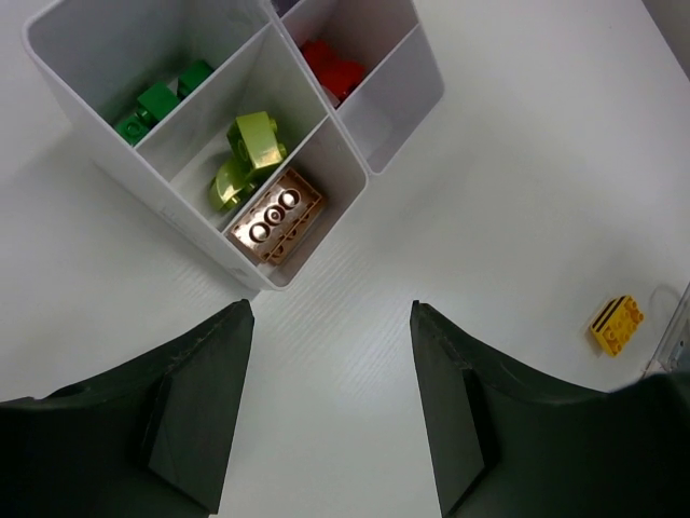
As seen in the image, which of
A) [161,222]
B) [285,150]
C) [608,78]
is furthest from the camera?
[608,78]

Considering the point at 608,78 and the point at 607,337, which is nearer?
the point at 607,337

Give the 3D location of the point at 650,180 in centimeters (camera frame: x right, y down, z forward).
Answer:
(36.2, -9.4, 50.2)

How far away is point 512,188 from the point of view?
410mm

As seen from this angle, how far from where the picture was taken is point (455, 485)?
9.3 centimetres

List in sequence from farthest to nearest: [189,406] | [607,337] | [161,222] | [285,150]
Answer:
1. [607,337]
2. [161,222]
3. [285,150]
4. [189,406]

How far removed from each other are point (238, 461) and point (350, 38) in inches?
12.32

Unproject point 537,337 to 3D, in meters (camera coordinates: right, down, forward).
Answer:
(0.181, 0.075, 0.404)

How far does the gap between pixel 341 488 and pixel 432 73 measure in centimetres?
30.8

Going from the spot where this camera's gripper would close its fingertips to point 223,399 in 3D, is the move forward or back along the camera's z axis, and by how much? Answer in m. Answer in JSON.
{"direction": "back", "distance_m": 0.032}

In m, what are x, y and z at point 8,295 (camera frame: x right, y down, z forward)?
(-0.199, 0.021, 0.244)

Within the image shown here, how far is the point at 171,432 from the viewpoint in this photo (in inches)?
3.32

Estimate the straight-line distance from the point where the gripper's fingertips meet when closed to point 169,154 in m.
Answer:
0.144

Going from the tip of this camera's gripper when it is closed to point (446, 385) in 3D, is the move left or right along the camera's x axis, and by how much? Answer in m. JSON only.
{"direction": "right", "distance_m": 0.030}

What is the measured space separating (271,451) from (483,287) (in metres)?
0.226

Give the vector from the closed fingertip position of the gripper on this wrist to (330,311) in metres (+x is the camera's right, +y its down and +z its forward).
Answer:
(-0.007, 0.021, 0.174)

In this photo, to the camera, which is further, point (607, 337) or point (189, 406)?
point (607, 337)

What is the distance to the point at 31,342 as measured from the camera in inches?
9.70

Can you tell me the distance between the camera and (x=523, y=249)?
1.339 ft

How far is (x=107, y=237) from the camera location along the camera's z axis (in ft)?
0.877

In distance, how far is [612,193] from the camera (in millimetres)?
470

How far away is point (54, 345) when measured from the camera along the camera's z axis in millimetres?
250

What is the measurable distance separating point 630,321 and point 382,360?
28.5 cm

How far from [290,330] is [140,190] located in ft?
0.452

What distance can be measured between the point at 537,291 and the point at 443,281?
0.363 ft

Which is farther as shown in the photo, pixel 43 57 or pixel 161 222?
pixel 161 222

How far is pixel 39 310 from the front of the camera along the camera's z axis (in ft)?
0.818
